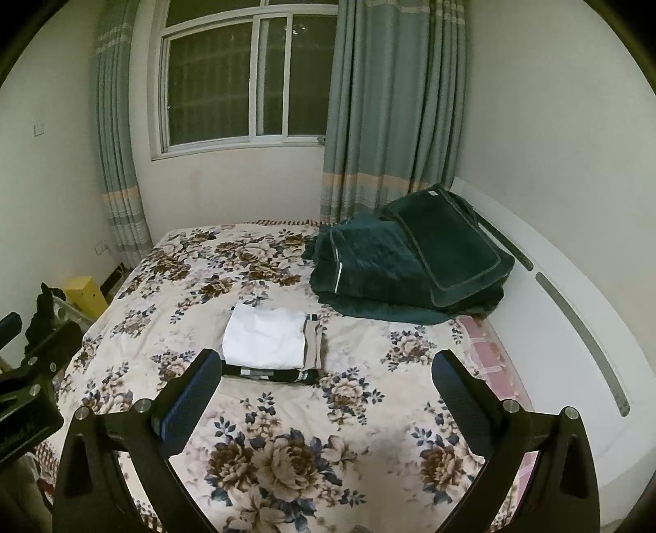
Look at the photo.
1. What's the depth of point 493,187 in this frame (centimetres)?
110.1 cm
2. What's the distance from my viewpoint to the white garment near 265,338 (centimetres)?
64.4 cm
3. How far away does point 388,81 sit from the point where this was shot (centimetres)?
117.7 cm
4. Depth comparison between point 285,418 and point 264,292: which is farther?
Point 264,292
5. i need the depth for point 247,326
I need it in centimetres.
66.6 cm
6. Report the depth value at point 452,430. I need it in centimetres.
58.5 cm
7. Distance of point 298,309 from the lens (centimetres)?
96.6 cm
